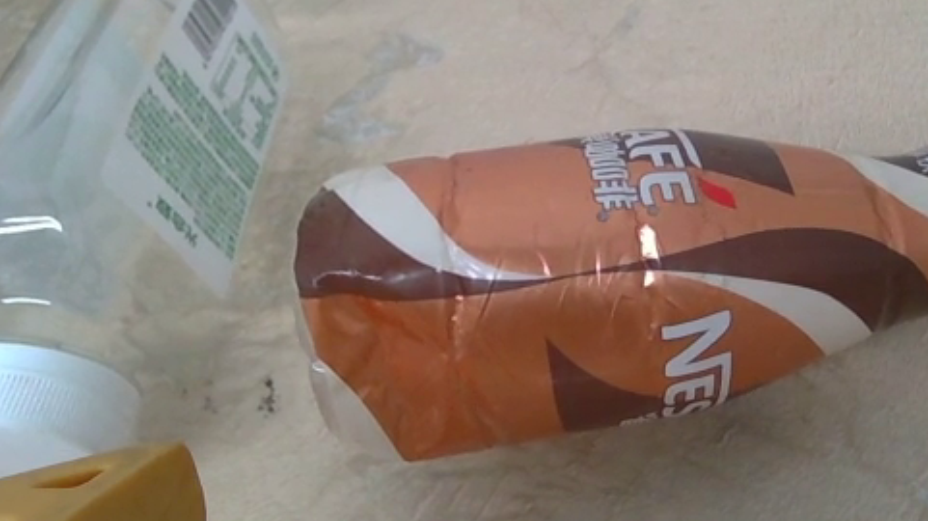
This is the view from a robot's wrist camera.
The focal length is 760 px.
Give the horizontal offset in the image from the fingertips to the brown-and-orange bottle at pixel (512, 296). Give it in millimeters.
12 millimeters left

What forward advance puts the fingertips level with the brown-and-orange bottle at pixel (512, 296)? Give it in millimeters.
About 40 millimeters

